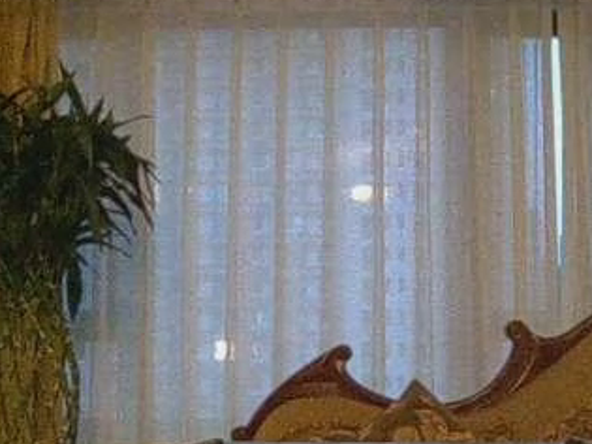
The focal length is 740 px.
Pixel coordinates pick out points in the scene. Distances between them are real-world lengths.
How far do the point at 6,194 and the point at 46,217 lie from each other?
0.120 meters

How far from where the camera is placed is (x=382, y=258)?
9.501 feet

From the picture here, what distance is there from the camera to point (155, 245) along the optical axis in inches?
117.27

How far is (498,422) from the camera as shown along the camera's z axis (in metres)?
2.085

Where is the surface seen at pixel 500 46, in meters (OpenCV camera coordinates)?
(0.822, -0.698, 2.949)

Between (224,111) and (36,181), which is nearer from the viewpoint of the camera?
(36,181)

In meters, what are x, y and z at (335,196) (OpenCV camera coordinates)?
(0.163, -0.096, 2.937)

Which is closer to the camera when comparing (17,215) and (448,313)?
(17,215)

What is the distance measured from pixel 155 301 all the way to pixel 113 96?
0.819m

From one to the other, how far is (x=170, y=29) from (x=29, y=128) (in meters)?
1.038

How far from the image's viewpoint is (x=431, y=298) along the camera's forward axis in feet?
9.402

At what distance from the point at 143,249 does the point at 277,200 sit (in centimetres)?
56.1

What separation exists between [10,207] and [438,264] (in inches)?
61.20

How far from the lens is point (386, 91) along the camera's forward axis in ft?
9.730

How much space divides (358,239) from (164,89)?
3.206 feet

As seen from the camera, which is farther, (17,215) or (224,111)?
(224,111)

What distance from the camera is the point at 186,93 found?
9.964 ft

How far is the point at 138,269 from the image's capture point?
2.974m

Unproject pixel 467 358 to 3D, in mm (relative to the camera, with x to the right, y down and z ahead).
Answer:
(676, 536, 2833)

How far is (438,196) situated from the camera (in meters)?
2.904

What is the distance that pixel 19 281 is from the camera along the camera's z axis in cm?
220.6
